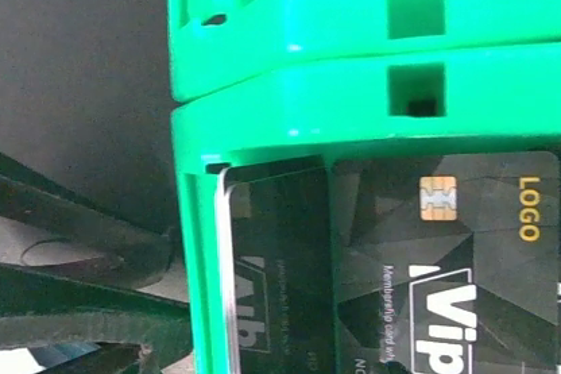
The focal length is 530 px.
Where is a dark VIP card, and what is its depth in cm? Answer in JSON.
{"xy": [448, 285], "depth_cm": 12.5}
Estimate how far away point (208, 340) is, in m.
0.117
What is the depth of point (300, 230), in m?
0.125
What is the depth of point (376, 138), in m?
0.062
